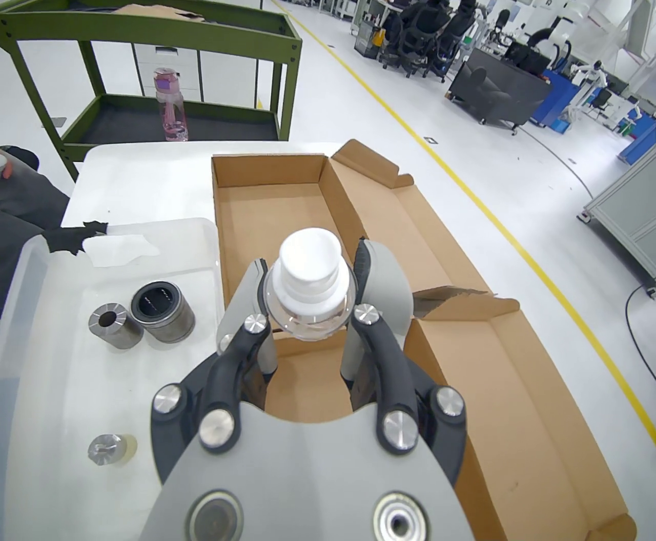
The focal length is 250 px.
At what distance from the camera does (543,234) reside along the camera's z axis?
1.76 meters

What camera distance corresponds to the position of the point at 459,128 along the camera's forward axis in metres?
2.63

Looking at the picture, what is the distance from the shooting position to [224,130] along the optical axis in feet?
2.96

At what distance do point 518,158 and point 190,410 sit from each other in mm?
3545

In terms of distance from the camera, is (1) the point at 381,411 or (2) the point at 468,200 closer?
(1) the point at 381,411

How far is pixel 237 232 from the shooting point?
0.41 m

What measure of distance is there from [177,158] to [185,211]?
156 mm

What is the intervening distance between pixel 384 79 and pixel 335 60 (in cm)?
68.0

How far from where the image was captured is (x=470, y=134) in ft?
8.47

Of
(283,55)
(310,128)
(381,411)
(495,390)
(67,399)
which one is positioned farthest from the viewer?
(310,128)

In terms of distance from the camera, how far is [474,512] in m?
0.22

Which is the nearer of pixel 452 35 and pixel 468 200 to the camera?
pixel 468 200

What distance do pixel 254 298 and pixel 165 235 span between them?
0.25 meters

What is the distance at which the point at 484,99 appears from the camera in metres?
2.77

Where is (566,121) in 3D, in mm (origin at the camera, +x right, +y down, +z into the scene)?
(4112, -2325, 3653)

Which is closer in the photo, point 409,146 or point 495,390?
point 495,390

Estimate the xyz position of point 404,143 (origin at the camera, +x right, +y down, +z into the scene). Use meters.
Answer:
(0.736, -1.031, 2.103)

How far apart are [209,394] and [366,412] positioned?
0.04m

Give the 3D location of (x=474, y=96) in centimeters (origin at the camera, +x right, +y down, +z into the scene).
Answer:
(191.3, -203.3, 285.9)

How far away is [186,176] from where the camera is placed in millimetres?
471

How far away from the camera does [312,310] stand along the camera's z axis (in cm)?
9.2

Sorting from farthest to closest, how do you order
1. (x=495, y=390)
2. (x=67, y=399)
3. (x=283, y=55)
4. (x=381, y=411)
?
(x=283, y=55) > (x=495, y=390) > (x=67, y=399) > (x=381, y=411)

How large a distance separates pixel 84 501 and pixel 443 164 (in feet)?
8.09
